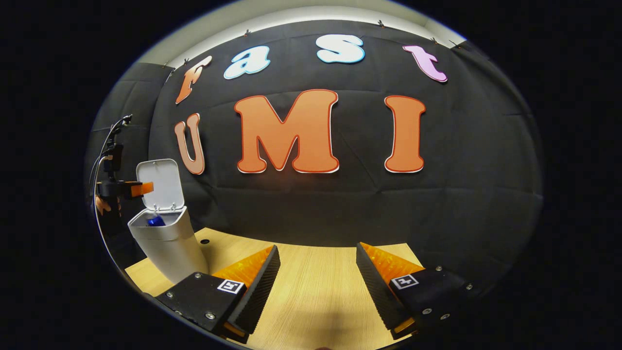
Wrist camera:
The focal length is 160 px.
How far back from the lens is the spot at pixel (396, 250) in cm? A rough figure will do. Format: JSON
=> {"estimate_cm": 56}
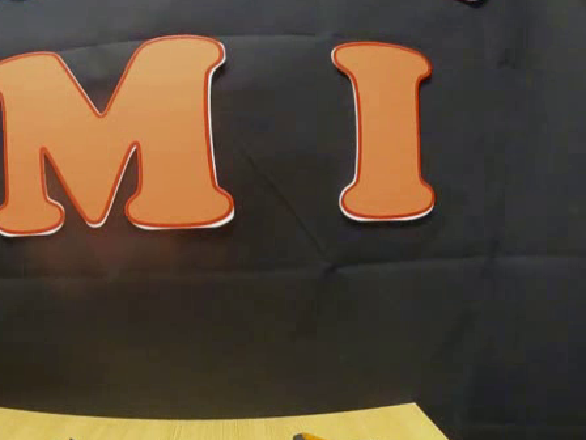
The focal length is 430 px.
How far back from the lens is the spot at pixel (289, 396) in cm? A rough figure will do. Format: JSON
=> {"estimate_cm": 67}
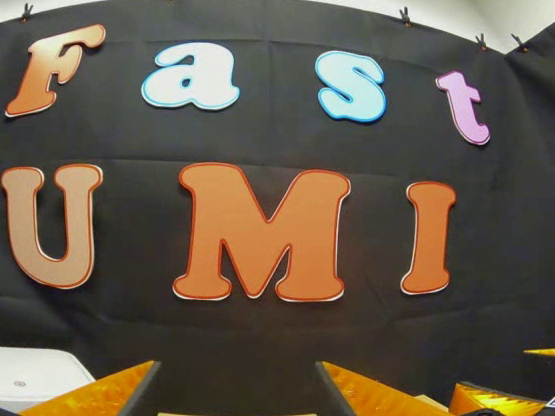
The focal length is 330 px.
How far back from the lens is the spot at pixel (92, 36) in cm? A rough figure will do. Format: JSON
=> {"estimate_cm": 74}
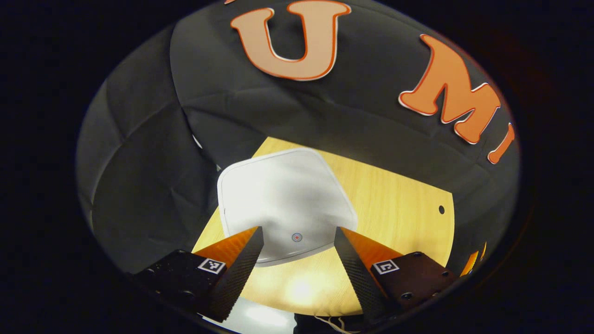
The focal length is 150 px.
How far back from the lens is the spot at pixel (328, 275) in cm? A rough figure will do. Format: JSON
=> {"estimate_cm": 37}
